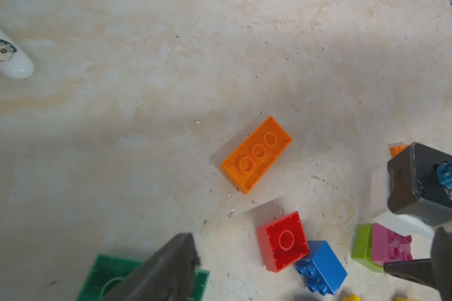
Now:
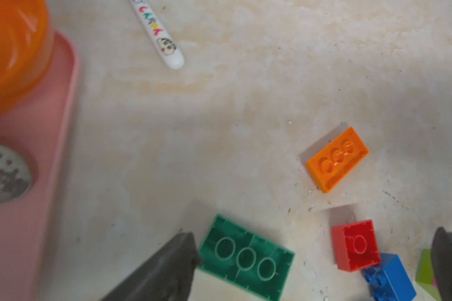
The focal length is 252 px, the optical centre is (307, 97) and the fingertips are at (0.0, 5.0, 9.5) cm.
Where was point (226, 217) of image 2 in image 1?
[112, 254]
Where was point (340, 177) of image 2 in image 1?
[262, 172]
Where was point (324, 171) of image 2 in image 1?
[243, 170]
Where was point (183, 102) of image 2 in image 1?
[40, 120]
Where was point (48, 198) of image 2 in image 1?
out of view
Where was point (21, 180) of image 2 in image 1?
out of view
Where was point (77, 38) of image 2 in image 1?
out of view
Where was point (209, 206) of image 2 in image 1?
[93, 244]
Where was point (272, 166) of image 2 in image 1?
[178, 177]
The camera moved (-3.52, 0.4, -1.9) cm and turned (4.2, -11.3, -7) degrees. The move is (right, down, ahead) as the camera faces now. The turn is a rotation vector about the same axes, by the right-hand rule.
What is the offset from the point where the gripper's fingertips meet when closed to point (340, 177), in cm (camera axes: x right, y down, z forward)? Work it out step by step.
Match in image 1: (262, 172)
Lens distortion: small
Without the rotation = (262, 172) rotated by (-4.2, 11.3, 7) degrees = (302, 188)
Parallax in x = 302 - 340 = -38 px
Pixels from centre = 302 - 307 = -5 px
Depth = (focal length × move right - pixels from centre × move ahead) / parallax = (252 × (-3.52) - (-5) × (-1.9)) / (-38) = (-887.04 - 9.5) / (-38) = -896.54 / (-38) = 23.6 cm
Right of the camera ≈ 3.0 cm
Down from the camera ≈ 7.0 cm
From the fingertips = (right, down, depth) - fingertips = (3.0, 7.0, 23.6) - (0.0, 5.0, 9.5) = (3.0, 2.0, 14.1) cm
Between the fingers? no
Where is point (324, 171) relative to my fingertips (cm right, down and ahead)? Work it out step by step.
Match in image 1: (243, 170)
Lens distortion: small
Without the rotation = (243, 170) rotated by (-4.2, 11.3, 7) degrees = (284, 182)
Parallax in x = 284 - 324 = -40 px
Pixels from centre = 284 - 307 = -23 px
Depth = (focal length × move right - pixels from centre × move ahead) / parallax = (252 × (-3.52) - (-23) × (-1.9)) / (-40) = (-887.04 - 43.7) / (-40) = -930.74 / (-40) = 23.3 cm
Right of the camera ≈ 1.5 cm
Down from the camera ≈ 6.4 cm
From the fingertips = (right, down, depth) - fingertips = (1.5, 6.4, 23.3) - (0.0, 5.0, 9.5) = (1.5, 1.4, 13.8) cm
Between the fingers? no
